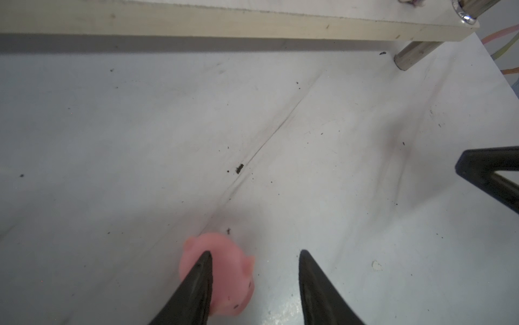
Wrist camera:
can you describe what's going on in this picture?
a pale, scuffed surface fills most of the view, with a rounded pink object that looks like a toy pig near the two dark gripper tips at the bottom. along the top there's a pale board with a shiny metal leg at its right end. a black pointed thing pokes in from the right edge.
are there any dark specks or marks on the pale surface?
yes, there are some dark specks and smudgy streaks on it.
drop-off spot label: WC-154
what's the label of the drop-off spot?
the drop-off spot is labelled WC-154.
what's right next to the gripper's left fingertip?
a pink, pig-like object
fingers to the blurred pink pig at pixel (224, 270) how far
Use mm.
around 17 mm
